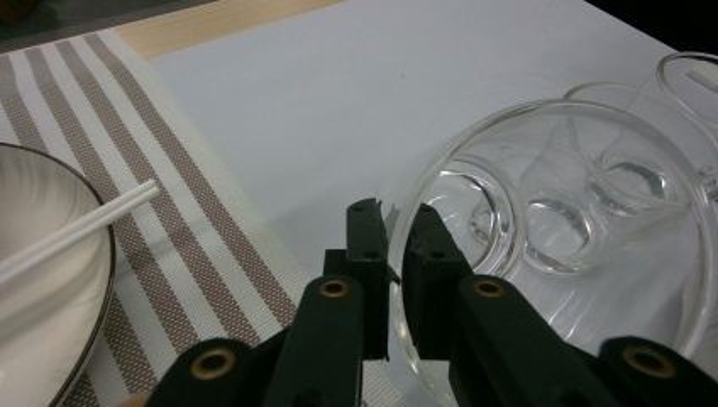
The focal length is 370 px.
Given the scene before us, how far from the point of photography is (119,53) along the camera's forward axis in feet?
0.979

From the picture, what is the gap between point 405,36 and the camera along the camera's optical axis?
0.342 meters

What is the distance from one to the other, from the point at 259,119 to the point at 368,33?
0.148 metres

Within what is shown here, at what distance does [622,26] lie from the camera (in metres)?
0.400

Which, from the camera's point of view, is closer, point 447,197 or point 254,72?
point 447,197

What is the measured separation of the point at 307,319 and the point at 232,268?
0.479ft

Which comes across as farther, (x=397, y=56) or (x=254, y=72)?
(x=397, y=56)

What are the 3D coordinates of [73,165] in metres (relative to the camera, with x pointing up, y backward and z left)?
(0.024, -0.223, 0.174)

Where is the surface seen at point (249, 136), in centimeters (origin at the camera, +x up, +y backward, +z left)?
(4.6, -25.1, 7.4)

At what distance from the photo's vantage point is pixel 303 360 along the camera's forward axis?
5.4 cm

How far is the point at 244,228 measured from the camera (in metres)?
0.211

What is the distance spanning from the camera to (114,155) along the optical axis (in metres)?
0.230

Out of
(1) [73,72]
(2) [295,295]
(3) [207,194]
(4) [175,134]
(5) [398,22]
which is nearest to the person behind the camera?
(2) [295,295]

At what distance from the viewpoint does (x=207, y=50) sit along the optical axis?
11.83 inches

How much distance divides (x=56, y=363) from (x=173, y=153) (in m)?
0.129

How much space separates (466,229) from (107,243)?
17.3 cm

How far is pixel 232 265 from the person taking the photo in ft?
0.648

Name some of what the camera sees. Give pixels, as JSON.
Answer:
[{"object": "clear glass cup", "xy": [574, 255]}]
